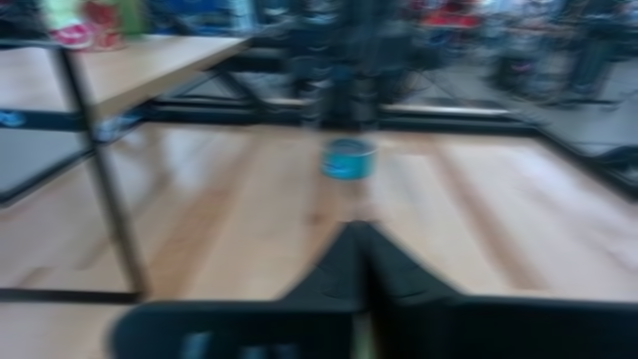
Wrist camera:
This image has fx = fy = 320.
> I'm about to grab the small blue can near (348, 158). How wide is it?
6.1 cm
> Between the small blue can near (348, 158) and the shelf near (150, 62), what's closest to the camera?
the shelf
